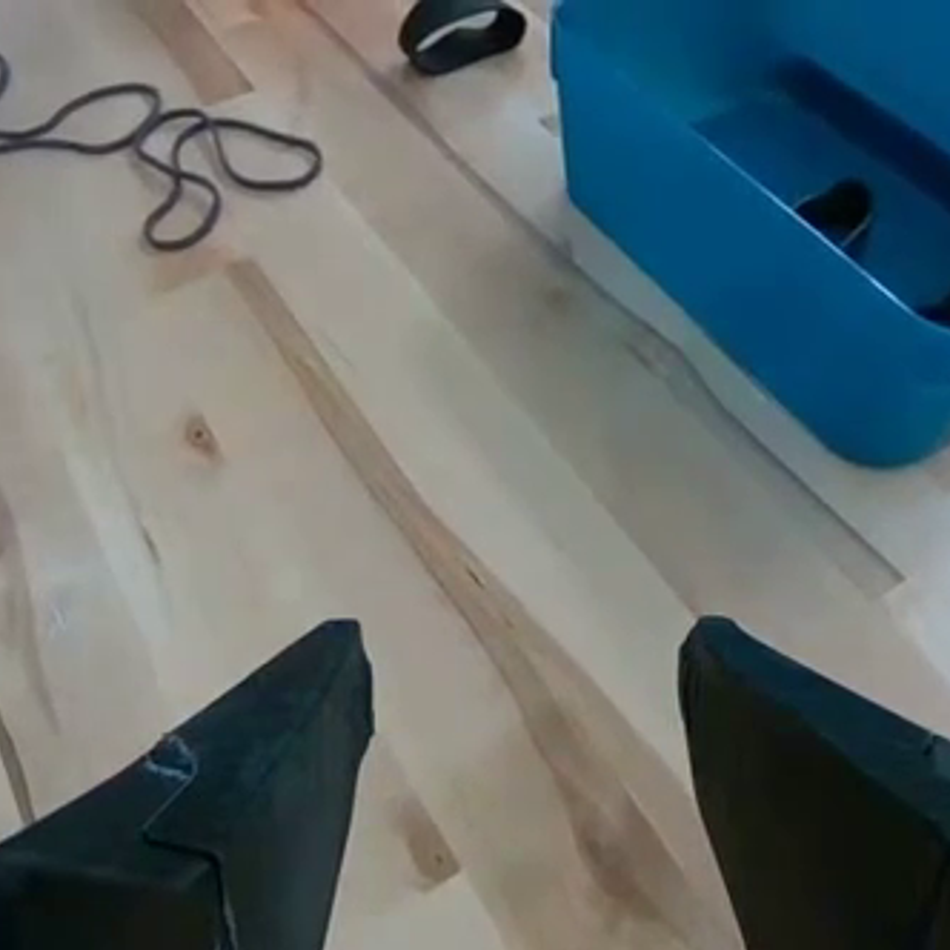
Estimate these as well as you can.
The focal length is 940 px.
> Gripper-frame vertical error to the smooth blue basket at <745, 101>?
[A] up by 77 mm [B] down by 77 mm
A
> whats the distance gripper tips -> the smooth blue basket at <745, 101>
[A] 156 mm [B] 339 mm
B
